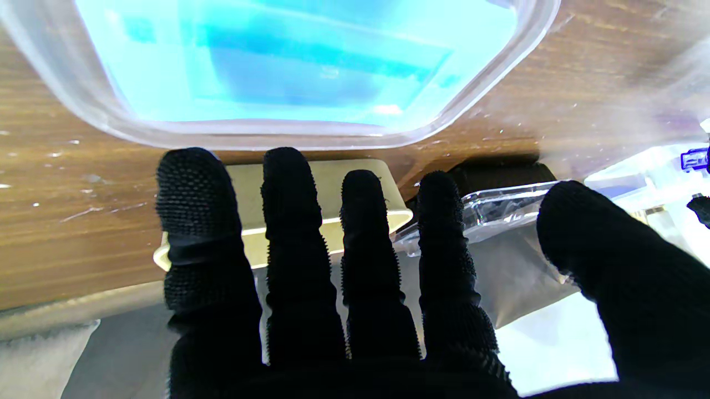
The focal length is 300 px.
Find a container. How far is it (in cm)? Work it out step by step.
Pixel: (255, 75)
Endpoints: (39, 75), (505, 75)
Size in the image = 505 − 39 = 466 px
Physical size ≈ 19.0 cm
Distance = focal length × physical size / size in the image = 300 × 19.0 / 466 = 12.2 cm
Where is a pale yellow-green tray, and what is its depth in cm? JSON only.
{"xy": [329, 170], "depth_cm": 20.3}
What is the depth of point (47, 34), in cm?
8.3
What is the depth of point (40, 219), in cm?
17.8
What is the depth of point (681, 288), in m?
0.05
